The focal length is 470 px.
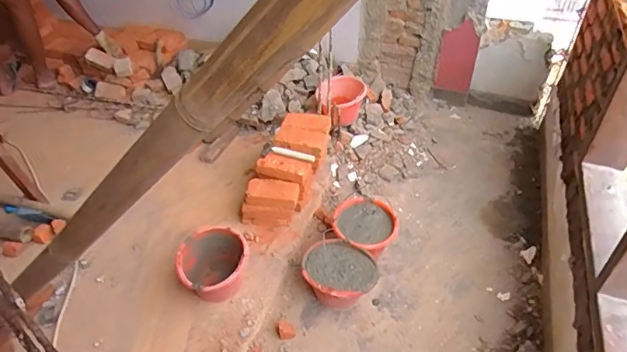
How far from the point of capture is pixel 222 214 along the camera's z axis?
1998mm

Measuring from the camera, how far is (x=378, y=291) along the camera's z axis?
1785 millimetres

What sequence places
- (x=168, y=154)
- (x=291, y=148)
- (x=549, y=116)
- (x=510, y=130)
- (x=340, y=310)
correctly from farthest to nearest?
(x=510, y=130) → (x=549, y=116) → (x=291, y=148) → (x=340, y=310) → (x=168, y=154)

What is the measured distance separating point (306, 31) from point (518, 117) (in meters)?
2.582

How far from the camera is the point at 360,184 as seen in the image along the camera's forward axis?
2220 mm

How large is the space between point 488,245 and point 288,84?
138.1 cm

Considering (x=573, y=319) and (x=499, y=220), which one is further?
(x=499, y=220)

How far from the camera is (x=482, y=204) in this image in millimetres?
2125

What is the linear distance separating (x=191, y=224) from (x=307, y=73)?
1.182 metres

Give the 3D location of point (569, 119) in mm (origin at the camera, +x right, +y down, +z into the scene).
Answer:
(1083, -240, 1976)

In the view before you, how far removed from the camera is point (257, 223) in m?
1.941

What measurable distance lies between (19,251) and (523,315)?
1.986m

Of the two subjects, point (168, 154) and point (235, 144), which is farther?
point (235, 144)

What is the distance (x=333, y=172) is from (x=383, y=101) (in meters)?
0.698

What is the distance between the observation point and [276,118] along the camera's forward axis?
245.8cm

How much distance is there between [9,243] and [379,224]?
1491mm

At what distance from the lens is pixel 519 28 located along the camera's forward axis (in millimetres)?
2435

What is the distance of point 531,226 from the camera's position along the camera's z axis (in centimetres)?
203.5

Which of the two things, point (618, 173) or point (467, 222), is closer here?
point (618, 173)

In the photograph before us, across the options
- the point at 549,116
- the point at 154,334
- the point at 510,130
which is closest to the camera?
the point at 154,334

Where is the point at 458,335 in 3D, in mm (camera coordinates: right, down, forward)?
(500, 551, 1620)

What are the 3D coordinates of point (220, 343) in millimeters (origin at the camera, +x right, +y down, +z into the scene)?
(-306, 549, 1531)

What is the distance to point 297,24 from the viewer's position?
0.421m
